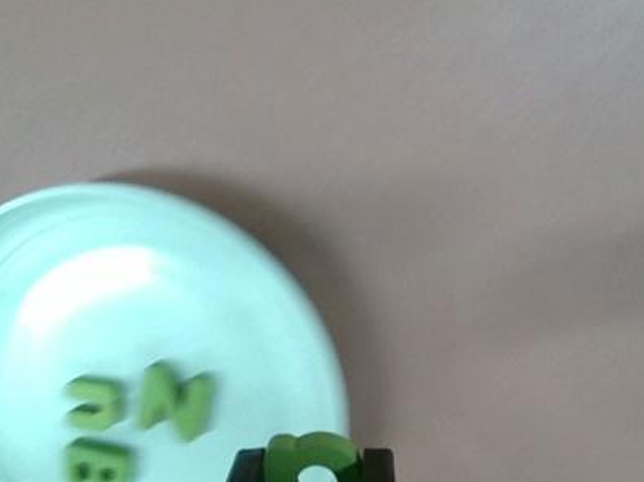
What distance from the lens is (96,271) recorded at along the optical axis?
0.928 ft

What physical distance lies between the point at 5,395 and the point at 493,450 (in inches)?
9.01

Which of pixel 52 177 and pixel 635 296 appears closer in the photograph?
pixel 635 296

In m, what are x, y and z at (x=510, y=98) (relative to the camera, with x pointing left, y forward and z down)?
(-0.076, 0.249, -0.057)

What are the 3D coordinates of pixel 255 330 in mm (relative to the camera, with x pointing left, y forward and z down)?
(29, 276, 39)

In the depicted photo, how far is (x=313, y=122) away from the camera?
10.36 inches

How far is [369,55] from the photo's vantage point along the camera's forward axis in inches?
10.02

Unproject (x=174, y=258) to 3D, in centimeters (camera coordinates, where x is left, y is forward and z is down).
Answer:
(6.3, 27.4, 0.8)

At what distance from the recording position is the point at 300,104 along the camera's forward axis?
10.34 inches

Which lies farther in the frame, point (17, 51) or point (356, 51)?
point (17, 51)

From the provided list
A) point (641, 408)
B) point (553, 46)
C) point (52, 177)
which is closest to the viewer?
point (553, 46)

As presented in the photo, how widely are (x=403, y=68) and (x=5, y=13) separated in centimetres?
17.1

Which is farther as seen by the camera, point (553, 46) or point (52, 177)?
point (52, 177)

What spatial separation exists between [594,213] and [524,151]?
0.04m

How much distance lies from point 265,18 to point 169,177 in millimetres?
79

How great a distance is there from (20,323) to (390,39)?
0.21 metres

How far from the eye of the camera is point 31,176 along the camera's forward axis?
0.29 metres

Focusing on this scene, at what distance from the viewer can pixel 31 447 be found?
1.000 feet

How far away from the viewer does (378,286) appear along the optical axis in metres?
0.27

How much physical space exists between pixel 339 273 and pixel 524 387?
0.312 feet

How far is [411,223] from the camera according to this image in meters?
0.27

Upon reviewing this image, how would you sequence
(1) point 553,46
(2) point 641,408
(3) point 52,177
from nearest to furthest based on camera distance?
(1) point 553,46 → (2) point 641,408 → (3) point 52,177

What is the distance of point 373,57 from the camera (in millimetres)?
254
